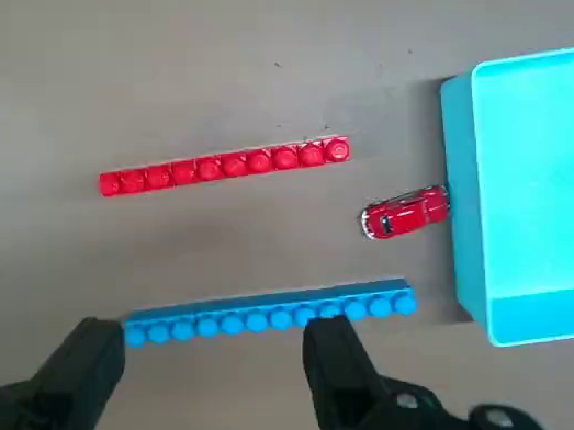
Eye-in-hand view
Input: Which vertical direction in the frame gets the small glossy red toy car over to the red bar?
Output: up
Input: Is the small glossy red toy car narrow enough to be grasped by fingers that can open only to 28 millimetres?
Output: no
